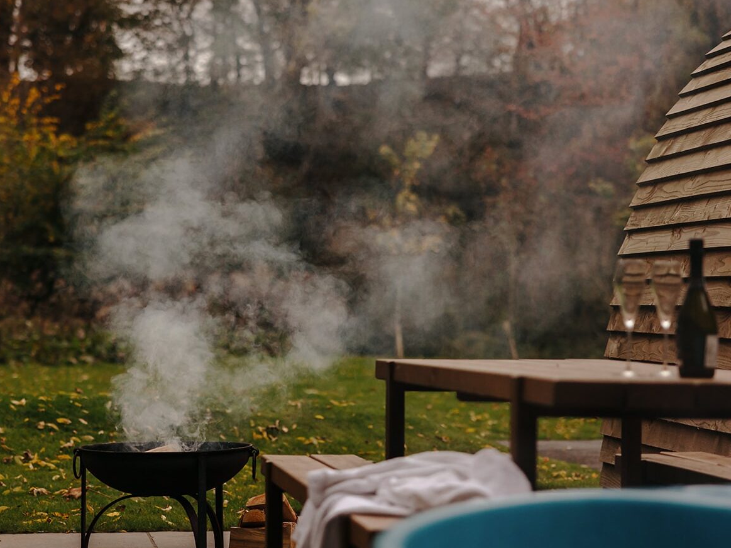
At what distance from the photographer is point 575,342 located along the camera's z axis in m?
15.1

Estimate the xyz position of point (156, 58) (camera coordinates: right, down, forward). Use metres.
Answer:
(-3.55, -3.66, 16.28)

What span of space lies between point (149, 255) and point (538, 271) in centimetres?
602

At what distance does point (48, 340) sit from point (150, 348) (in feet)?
17.1

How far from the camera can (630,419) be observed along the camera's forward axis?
3.74 meters

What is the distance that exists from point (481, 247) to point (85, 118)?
23.7 ft

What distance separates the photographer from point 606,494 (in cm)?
201

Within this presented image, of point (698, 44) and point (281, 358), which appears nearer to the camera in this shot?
point (281, 358)

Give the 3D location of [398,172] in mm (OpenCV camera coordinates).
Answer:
(514, -1603, 15318)

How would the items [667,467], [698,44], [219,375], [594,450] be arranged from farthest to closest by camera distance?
[698,44]
[219,375]
[594,450]
[667,467]

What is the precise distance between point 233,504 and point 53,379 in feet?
15.7

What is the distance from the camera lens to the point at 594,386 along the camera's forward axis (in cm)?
234

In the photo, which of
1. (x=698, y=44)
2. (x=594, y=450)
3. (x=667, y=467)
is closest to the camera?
(x=667, y=467)

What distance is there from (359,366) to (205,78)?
20.1ft

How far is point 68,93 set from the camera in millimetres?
16512

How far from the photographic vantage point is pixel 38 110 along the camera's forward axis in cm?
1549

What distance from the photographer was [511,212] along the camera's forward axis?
1557cm

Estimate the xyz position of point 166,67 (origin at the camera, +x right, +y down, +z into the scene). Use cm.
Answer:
(-334, -346, 1610)

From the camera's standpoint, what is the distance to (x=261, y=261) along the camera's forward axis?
1352cm

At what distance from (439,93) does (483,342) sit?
14.9ft

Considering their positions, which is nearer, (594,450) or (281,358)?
(594,450)

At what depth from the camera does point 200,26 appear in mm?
16417
